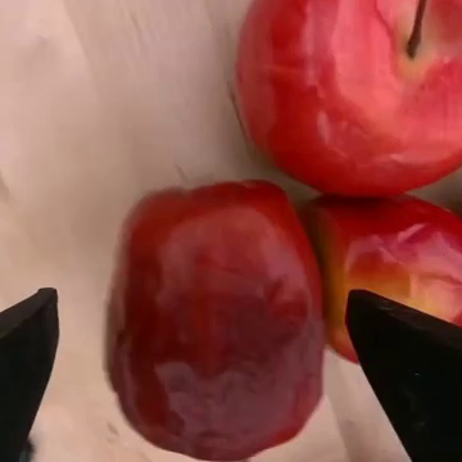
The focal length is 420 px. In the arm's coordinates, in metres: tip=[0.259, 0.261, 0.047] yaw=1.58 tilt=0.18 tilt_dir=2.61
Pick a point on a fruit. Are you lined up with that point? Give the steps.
Fruit: pixel (217, 325)
Going straight down, the gripper lands at: (211, 303)
Gap right in the image ≈ 0.001 m
Gap up in the image ≈ -0.004 m
Image right, in the arm's axes = (cos(yaw), sin(yaw)) = (cos(1.58), sin(1.58)) = (-0.009, 1.000)
Image up, in the arm's axes = (-sin(yaw), cos(yaw)) = (-1.000, -0.009)
Move = gap right * image right + gap up * image up = 0.001 * (-0.009, 1.000) + (-0.004) * (-1.000, -0.009) = (0.004, 0.001) m
New position = tip + move = (0.259, 0.261) + (0.004, 0.001) = (0.263, 0.262) m
Distance to move = sqrt(0.004^2 + 0.001^2) = 0.004 m
Lined up (within 0.02 m)? 0.004 < 0.02, so yes
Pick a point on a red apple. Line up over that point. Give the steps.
Red apple: pixel (383, 91)
Going straight down, the gripper lands at: (211, 303)
Gap right in the image ≈ 0.039 m
Gap up in the image ≈ 0.054 m
Image right, in the arm's axes = (cos(yaw), sin(yaw)) = (cos(1.58), sin(1.58)) = (-0.009, 1.000)
Image up, in the arm's axes = (-sin(yaw), cos(yaw)) = (-1.000, -0.009)
Move = gap right * image right + gap up * image up = 0.039 * (-0.009, 1.000) + 0.054 * (-1.000, -0.009) = (-0.054, 0.039) m
New position = tip + move = (0.259, 0.261) + (-0.054, 0.039) = (0.205, 0.300) m
Distance to move = sqrt((-0.054)^2 + 0.039^2) = 0.067 m
Lined up already (within 0.02 m)? 0.067 >= 0.02, so no
